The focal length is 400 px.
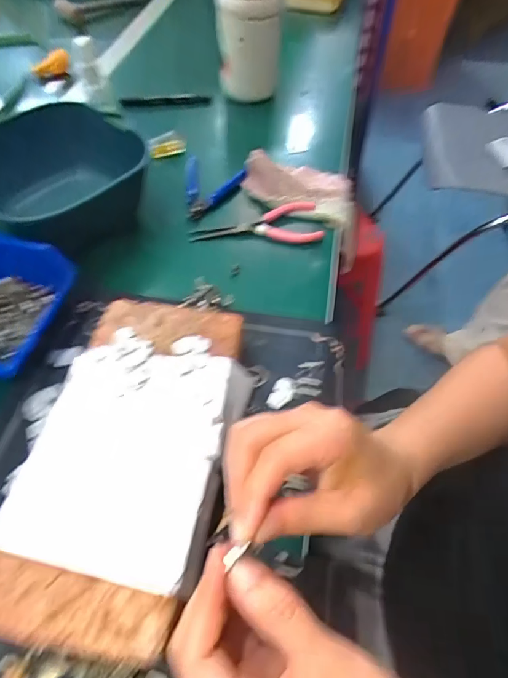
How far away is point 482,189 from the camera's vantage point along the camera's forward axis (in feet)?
5.102

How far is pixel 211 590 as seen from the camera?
17.9 cm

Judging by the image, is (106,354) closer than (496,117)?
Yes

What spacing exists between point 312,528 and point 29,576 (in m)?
0.158

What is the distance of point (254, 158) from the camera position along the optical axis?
0.471 metres

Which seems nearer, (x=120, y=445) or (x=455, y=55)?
(x=120, y=445)

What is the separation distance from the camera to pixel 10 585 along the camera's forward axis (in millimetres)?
219

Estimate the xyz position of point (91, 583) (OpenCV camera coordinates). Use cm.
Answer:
(-8.9, 13.3, 21.8)

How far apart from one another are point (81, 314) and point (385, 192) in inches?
82.94

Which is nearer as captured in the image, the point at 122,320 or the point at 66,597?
the point at 66,597

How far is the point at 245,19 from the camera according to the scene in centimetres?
56.0

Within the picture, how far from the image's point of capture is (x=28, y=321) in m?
0.358

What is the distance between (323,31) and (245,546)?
1.190 meters

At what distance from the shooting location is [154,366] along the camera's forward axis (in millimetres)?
293

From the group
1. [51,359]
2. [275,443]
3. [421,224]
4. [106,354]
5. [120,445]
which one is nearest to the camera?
[275,443]

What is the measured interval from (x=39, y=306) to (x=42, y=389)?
8.4cm

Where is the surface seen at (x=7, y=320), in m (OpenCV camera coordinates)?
(-0.222, -0.017, 0.360)

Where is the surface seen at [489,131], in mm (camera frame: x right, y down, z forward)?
(772, -679, 1310)

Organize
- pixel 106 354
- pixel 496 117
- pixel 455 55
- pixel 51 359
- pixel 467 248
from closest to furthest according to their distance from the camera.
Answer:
pixel 106 354, pixel 51 359, pixel 467 248, pixel 496 117, pixel 455 55

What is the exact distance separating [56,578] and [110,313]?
185mm

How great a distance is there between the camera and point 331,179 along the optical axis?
514 mm

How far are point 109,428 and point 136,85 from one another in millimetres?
1369

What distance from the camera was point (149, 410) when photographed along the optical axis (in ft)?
0.912
